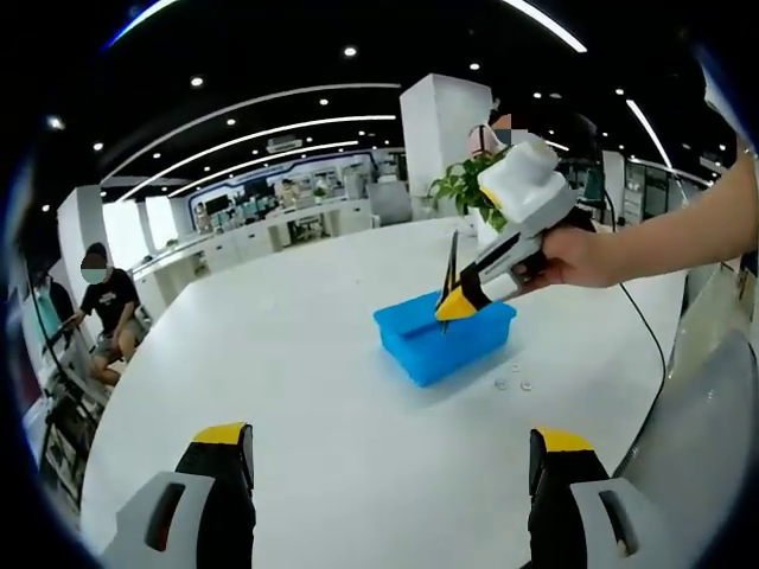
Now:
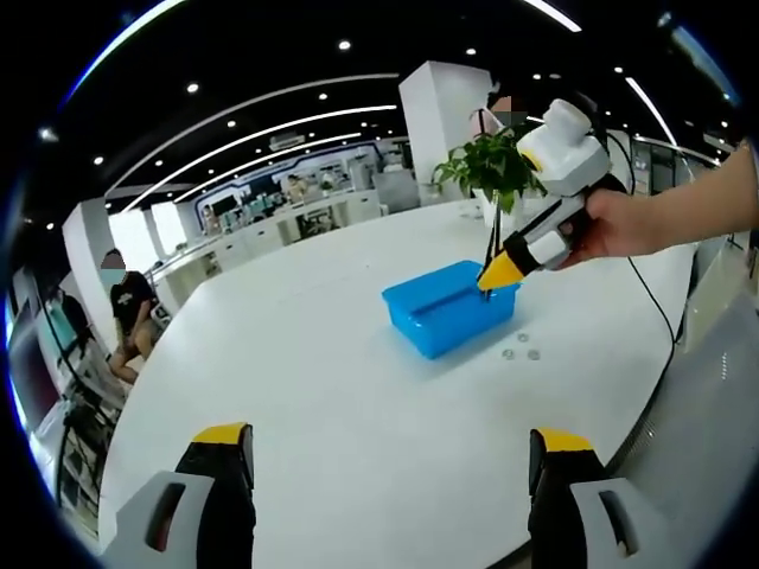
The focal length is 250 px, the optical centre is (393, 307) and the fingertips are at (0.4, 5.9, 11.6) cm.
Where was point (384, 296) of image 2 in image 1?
[375, 318]
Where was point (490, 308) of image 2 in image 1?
[484, 337]
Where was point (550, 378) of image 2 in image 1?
[544, 409]
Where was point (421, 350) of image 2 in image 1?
[413, 376]
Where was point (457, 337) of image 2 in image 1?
[448, 365]
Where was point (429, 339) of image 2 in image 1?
[421, 366]
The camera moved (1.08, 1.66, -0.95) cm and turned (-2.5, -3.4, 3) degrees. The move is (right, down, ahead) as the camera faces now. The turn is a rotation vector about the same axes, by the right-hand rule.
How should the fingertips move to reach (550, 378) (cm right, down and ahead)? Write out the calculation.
In image 1: (544, 409)
Lens distortion: too large to triangulate
Estimated depth ≈ 23.7 cm
Right of the camera ≈ 18.0 cm
Down from the camera ≈ 8.1 cm
Offset = (right, down, depth) − fingertips = (18.0, 8.1, 23.7) − (0.4, 5.9, 11.6) = (17.6, 2.2, 12.1) cm
Between the fingers? no
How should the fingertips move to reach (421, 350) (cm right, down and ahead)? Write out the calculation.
In image 1: (413, 376)
Lens distortion: too large to triangulate
Estimated depth ≈ 31.0 cm
Right of the camera = (x − centre x) × depth ÷ focal length = (421 − 393) × 31.0 ÷ 250 = 3.5 cm
Down from the camera = (y − centre y) × depth ÷ focal length = (350 − 307) × 31.0 ÷ 250 = 5.3 cm
Offset = (right, down, depth) − fingertips = (3.5, 5.3, 31.0) − (0.4, 5.9, 11.6) = (3.1, -0.6, 19.4) cm
Between the fingers? no
